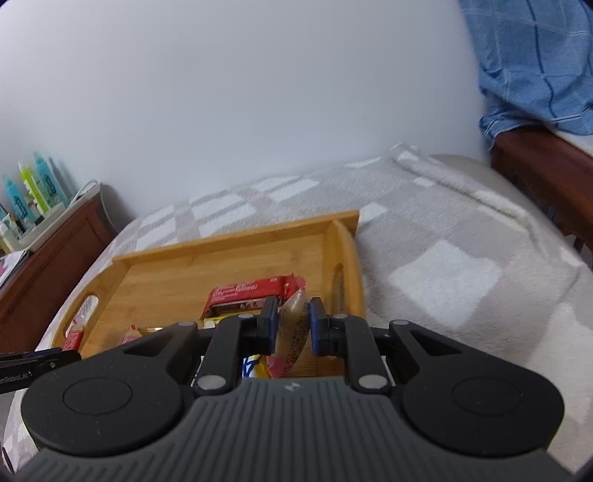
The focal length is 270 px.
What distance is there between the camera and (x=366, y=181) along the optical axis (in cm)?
42.6

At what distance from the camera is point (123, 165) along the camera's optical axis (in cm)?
61.2

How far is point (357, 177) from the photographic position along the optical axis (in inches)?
17.70

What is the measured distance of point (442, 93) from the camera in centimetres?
44.1

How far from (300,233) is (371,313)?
0.128m

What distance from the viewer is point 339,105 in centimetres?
49.3

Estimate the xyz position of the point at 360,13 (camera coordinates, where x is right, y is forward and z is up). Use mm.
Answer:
(123, 373, 408)

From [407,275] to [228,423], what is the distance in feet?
0.734

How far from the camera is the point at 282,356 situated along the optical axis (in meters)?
0.132

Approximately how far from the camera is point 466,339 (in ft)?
0.548

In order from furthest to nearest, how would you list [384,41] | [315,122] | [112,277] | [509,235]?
[315,122] > [384,41] > [112,277] > [509,235]

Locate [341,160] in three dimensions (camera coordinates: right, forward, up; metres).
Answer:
(0.102, 0.561, 0.159)

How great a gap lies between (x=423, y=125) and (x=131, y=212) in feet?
2.550

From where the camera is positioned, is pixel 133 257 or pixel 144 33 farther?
pixel 144 33

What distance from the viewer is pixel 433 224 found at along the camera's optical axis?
287mm

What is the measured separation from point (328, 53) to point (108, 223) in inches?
28.50

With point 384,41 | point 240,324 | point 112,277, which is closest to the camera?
point 240,324

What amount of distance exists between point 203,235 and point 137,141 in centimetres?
36.8

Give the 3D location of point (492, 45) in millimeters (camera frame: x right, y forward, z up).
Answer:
(346, 297, 333)

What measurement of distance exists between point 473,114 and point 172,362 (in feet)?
2.077

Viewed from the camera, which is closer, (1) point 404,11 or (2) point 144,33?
(1) point 404,11

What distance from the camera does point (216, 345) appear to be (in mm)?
75

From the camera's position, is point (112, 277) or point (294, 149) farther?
point (294, 149)
